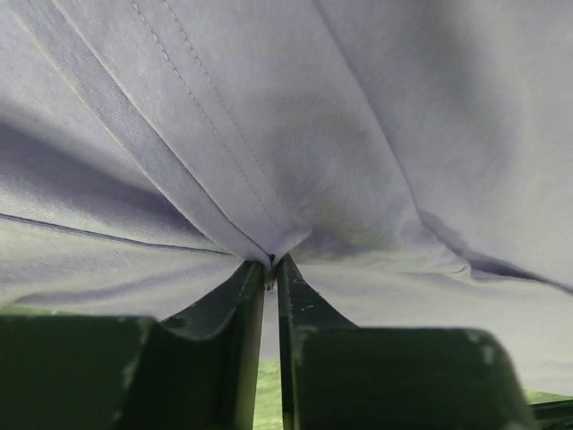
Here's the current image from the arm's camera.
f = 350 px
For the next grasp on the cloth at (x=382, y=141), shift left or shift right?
Right
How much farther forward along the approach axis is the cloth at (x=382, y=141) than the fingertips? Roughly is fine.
Roughly 2 centimeters
